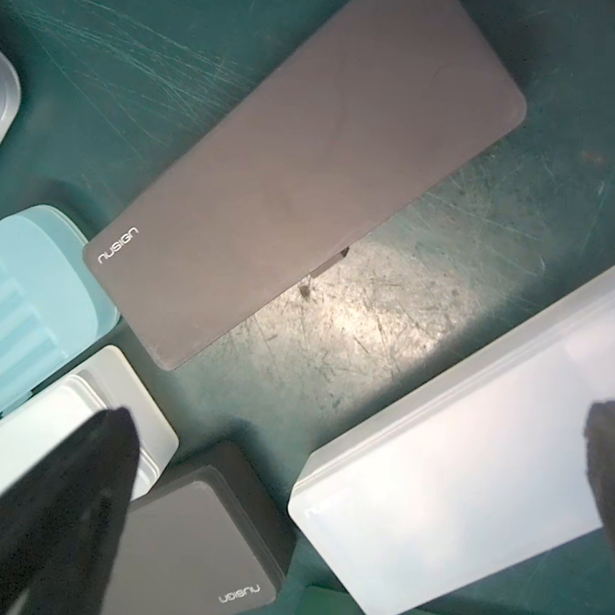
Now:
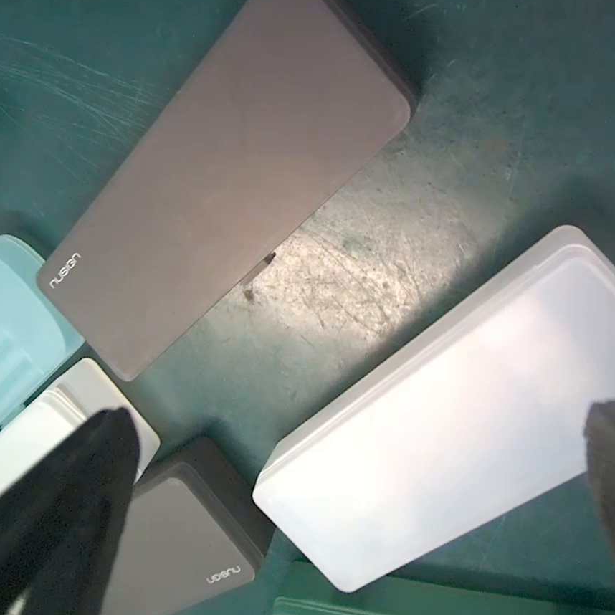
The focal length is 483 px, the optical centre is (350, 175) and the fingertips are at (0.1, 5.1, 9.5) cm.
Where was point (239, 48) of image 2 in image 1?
[352, 30]
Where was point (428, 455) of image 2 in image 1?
[487, 475]
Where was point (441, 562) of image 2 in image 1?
[475, 596]
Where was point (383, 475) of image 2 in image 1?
[435, 493]
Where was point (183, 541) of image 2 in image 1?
[201, 551]
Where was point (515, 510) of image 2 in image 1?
[565, 545]
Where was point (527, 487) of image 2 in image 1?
[583, 519]
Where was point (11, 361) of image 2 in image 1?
[32, 341]
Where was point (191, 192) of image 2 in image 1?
[274, 174]
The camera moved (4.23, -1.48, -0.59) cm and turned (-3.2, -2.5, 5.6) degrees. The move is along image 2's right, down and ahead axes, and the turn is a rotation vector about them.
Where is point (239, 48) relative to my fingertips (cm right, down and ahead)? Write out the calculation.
Same point in image 1: (352, 30)
Lens distortion: small
Corrected for the turn = (352, 30) rotated by (3.2, 2.5, -5.6) degrees = (358, -1)
Shift in x = 358 - 239 = 119 px
Pixels from centre = 358 - 350 = 8 px
Depth = (focal length · move right - pixels from centre · move ahead) / shift = (483 · 4.23 - 8 · (-0.59)) / 119 = (2043.09 - (-4.72)) / 119 = 2047.81 / 119 = 17.2 cm
Right of the camera ≈ -3.9 cm
Down from the camera ≈ -4.2 cm
From the fingertips = (right, down, depth) - fingertips = (-3.9, -4.2, 17.2) - (0.1, 5.1, 9.5) = (-4.0, -9.3, 7.7) cm
Would the fingertips close on that exact spot? no
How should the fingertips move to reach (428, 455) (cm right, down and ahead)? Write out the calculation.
Same point in image 1: (487, 475)
Lens distortion: small
Corrected for the turn = (487, 475) rotated by (3.2, 2.5, -5.6) degrees = (532, 428)
Shift in x = 532 - 428 = 104 px
Pixels from centre = 532 - 350 = 182 px
Depth = (focal length · move right - pixels from centre · move ahead) / shift = (483 · 4.23 - 182 · (-0.59)) / 104 = (2043.09 - (-107.38)) / 104 = 2150.47 / 104 = 20.7 cm
Right of the camera ≈ 3.4 cm
Down from the camera ≈ 11.2 cm
From the fingertips = (right, down, depth) - fingertips = (3.4, 11.2, 20.7) - (0.1, 5.1, 9.5) = (3.3, 6.1, 11.2) cm
Would the fingertips close on that exact spot? no
